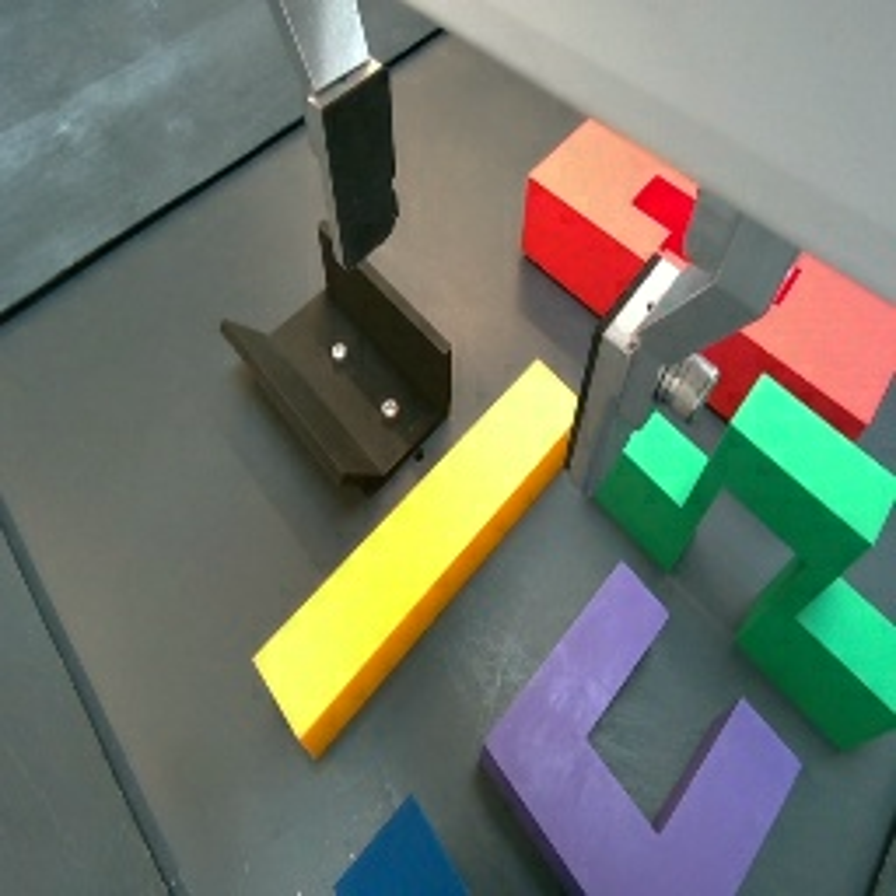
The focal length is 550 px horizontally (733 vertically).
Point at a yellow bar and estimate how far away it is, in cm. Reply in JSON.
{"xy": [421, 565], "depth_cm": 27.0}
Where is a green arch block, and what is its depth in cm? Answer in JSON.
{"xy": [750, 495], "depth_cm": 23.8}
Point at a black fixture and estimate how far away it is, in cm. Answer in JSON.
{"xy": [344, 369], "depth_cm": 36.2}
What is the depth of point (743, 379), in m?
0.326
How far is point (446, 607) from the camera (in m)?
0.299
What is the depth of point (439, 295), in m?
0.402
